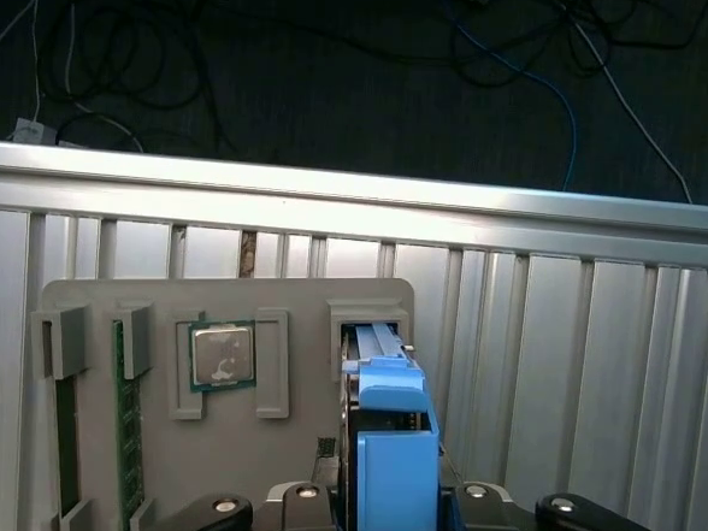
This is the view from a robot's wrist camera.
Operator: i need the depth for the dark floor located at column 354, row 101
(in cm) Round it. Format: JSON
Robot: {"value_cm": 106}
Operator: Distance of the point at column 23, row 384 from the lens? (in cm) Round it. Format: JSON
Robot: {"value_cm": 27}
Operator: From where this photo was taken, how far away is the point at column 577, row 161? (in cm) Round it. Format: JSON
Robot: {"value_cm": 109}
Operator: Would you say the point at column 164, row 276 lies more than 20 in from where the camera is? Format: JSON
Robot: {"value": false}
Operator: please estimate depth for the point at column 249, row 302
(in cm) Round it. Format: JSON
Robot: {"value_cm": 26}
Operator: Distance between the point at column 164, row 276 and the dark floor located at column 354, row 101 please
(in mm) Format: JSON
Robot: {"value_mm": 883}
